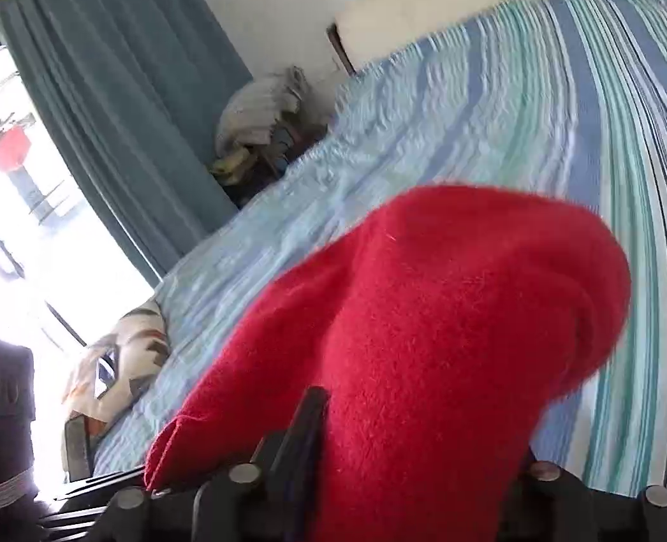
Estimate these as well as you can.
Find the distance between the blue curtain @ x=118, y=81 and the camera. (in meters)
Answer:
The z-distance from the camera to the blue curtain @ x=118, y=81 is 1.616m.
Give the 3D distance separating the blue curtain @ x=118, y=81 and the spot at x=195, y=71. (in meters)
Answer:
Taking depth into account, the blue curtain @ x=118, y=81 and the spot at x=195, y=71 are 0.563m apart.
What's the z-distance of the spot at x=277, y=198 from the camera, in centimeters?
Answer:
Measured from the camera, the spot at x=277, y=198 is 122.2cm away.
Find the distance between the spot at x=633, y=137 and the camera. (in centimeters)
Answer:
The spot at x=633, y=137 lies at roughly 45.5cm from the camera.
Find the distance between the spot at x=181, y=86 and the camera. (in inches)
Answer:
The spot at x=181, y=86 appears at a camera distance of 78.9in.
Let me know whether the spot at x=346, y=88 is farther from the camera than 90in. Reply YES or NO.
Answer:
NO
